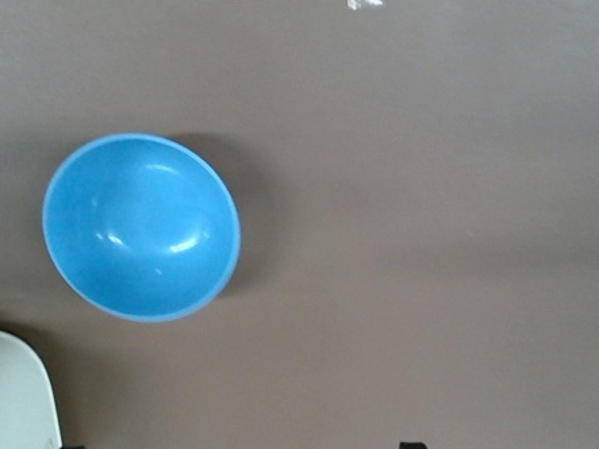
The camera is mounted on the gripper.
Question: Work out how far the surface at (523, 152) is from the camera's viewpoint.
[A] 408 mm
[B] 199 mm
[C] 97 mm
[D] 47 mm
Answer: [A]

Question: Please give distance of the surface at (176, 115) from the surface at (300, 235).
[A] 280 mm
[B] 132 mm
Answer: [B]

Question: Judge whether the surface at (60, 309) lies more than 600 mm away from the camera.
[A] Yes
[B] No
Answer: [B]

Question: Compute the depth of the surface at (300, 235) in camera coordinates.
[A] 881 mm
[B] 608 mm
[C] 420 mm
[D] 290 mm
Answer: [C]

